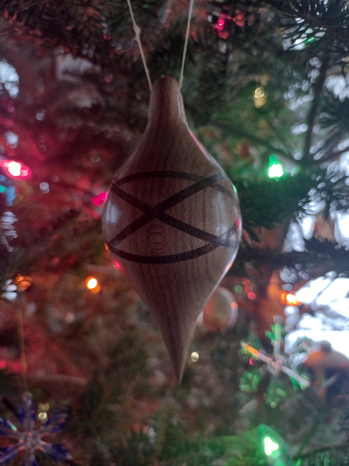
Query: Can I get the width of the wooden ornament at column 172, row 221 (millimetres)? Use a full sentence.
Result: The real width of the wooden ornament at column 172, row 221 is roughly 61 millimetres.
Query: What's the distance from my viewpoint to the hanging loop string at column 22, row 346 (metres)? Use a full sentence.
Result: The depth of the hanging loop string at column 22, row 346 is 0.288 metres.
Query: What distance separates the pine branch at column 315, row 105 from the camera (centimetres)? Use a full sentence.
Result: In camera coordinates, the pine branch at column 315, row 105 has a depth of 28.4 centimetres.
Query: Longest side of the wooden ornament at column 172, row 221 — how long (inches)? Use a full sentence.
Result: A ruler laid along the wooden ornament at column 172, row 221 would read about 5.2 inches.
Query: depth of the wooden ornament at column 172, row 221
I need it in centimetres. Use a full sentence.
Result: The z-distance from the camera to the wooden ornament at column 172, row 221 is 17.1 centimetres.
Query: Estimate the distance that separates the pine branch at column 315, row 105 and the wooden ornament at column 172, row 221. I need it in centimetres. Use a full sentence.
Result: A string stretched from the pine branch at column 315, row 105 to the wooden ornament at column 172, row 221 would measure 17.3 centimetres.
